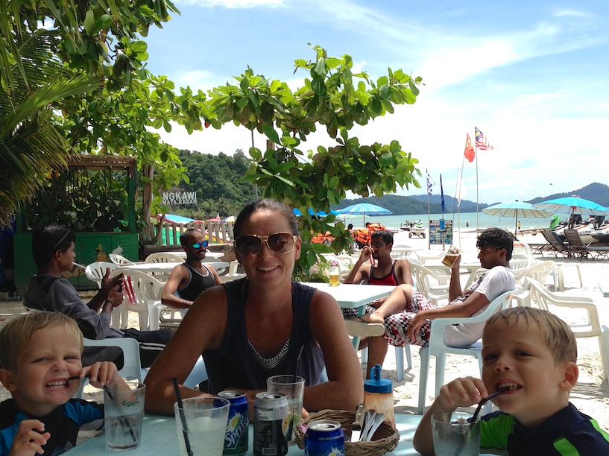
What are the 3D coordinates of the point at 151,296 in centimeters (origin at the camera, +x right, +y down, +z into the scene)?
(-162, 73, 668)

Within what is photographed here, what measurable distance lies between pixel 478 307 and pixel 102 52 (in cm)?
328

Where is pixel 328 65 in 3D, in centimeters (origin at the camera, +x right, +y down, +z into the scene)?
(20, -138, 529)

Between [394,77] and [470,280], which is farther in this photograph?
[470,280]

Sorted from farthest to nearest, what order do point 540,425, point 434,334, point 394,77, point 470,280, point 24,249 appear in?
point 24,249 > point 470,280 > point 394,77 > point 434,334 > point 540,425

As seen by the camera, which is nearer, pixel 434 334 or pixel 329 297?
pixel 329 297

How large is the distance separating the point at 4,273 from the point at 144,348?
7741 millimetres

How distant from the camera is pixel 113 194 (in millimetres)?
11200

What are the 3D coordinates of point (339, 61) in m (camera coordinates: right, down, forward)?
(0.30, -1.41, 5.27)

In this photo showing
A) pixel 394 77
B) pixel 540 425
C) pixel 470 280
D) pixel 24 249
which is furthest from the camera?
pixel 24 249

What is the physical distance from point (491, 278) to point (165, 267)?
4.35 metres

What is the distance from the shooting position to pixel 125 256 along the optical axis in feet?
35.2

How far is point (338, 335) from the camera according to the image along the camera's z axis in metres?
1.98

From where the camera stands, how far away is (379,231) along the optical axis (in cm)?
538

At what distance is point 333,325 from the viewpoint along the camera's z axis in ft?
6.55

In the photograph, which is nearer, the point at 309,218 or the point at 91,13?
the point at 91,13

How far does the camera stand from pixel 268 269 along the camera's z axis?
202 cm

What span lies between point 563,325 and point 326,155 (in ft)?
13.7

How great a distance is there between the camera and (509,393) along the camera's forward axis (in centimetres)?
136

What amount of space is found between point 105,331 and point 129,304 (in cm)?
289

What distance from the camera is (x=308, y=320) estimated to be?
80.0 inches

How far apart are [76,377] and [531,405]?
117cm

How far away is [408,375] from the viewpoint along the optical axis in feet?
17.5
